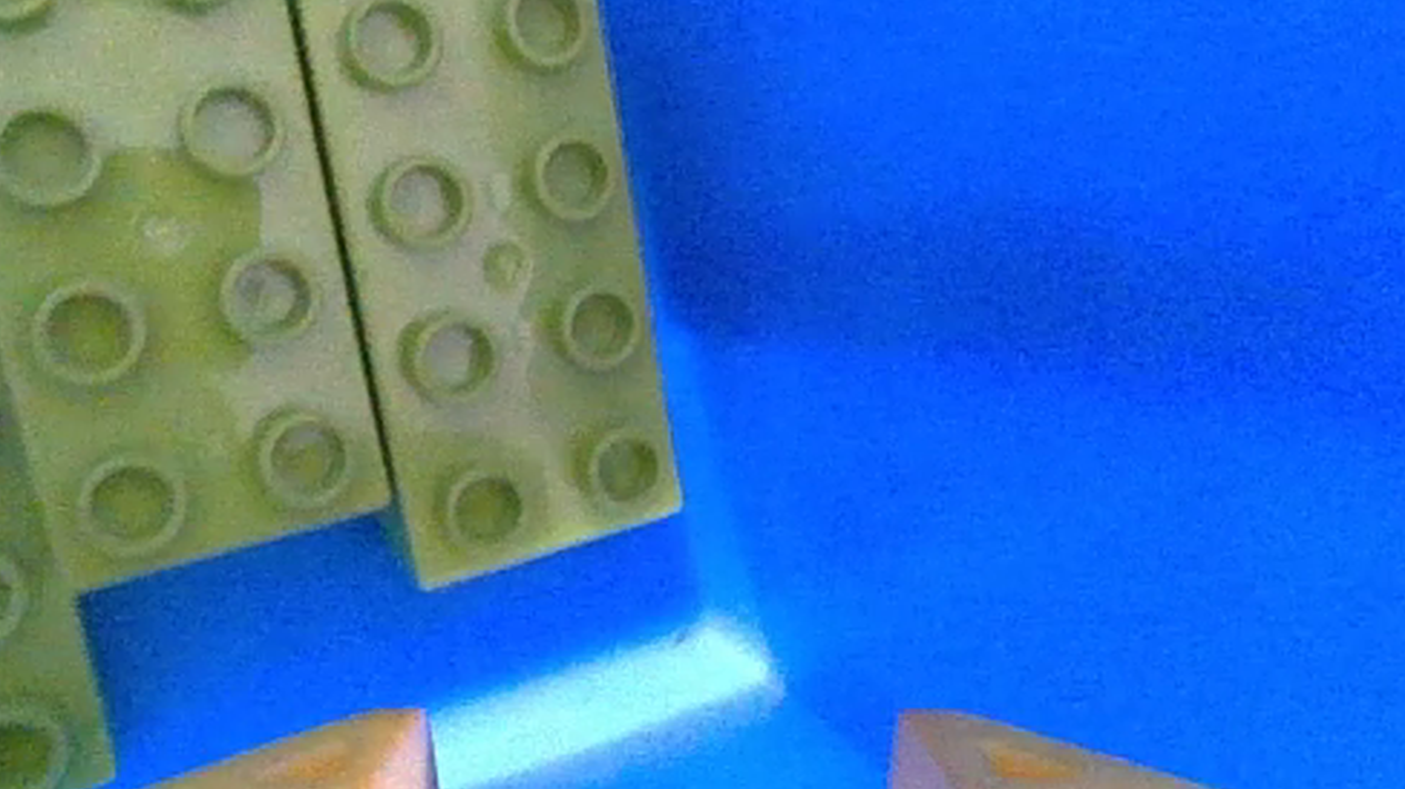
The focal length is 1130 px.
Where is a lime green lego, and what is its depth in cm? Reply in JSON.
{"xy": [459, 79], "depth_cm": 11.3}
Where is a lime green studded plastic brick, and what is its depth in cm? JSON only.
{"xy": [102, 24], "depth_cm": 10.0}
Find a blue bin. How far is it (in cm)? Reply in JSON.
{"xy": [1101, 30], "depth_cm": 7.7}
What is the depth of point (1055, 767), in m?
0.08
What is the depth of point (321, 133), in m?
0.11
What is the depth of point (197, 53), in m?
0.10
